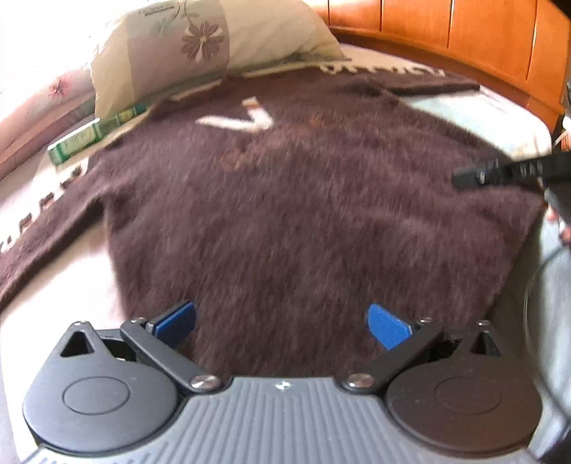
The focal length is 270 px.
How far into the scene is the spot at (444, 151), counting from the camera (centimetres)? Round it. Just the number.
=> 26
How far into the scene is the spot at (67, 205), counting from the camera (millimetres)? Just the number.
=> 268
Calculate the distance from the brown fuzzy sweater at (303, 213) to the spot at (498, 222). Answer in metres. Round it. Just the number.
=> 0.19
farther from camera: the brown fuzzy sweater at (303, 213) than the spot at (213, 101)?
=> no
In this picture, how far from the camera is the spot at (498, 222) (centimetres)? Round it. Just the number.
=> 19
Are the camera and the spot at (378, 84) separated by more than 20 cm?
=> yes
